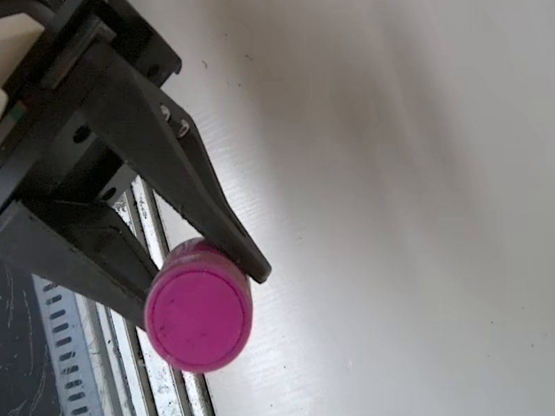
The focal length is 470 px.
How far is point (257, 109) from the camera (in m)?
0.33
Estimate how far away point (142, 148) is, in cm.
15.2
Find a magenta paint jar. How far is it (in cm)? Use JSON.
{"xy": [201, 305], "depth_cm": 14.0}
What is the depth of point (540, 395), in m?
0.26
